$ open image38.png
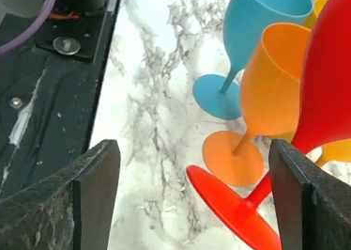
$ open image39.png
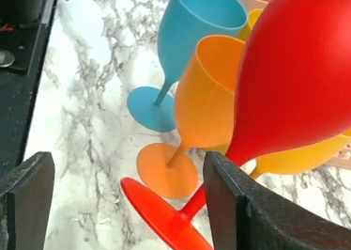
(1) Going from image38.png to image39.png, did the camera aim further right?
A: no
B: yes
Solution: B: yes
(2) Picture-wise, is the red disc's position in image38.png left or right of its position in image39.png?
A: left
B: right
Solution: B: right
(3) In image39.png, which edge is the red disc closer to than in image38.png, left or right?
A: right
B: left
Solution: B: left
